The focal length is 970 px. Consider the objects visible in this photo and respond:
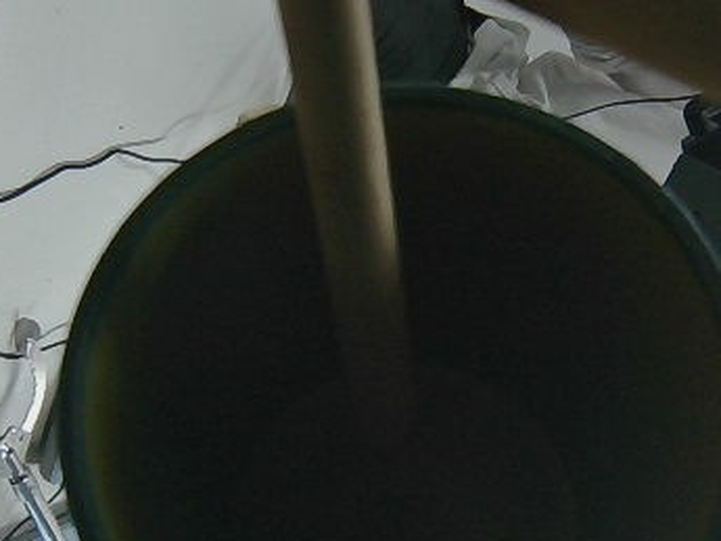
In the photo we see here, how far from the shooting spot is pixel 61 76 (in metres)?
0.709

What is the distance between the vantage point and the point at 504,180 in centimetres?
12.8

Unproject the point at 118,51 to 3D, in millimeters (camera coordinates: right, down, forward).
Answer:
(-185, -168, 765)

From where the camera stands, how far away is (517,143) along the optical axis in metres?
0.122

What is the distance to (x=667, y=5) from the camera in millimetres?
82

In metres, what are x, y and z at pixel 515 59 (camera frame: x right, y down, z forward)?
(0.232, -0.315, 1.477)

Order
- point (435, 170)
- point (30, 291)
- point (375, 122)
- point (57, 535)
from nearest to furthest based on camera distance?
point (375, 122), point (435, 170), point (30, 291), point (57, 535)

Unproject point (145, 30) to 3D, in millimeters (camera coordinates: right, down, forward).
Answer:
(-170, -189, 788)

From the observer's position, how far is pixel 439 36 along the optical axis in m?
1.319

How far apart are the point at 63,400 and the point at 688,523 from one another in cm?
7.5

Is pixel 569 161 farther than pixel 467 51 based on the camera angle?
No

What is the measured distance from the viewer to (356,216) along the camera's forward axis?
0.116 metres

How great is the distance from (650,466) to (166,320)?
0.069m

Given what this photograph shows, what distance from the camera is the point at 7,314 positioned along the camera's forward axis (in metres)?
0.786

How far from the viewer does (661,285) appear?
0.395 feet

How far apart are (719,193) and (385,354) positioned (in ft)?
2.801

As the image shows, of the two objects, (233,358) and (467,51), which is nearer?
(233,358)

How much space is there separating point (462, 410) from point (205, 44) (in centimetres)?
78.7

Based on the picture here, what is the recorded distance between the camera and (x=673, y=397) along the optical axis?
12.4 cm

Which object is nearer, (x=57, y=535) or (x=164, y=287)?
(x=164, y=287)

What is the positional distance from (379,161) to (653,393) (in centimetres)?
5.0

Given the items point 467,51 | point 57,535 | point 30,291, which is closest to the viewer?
point 30,291

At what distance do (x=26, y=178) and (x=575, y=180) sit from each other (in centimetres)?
66.3
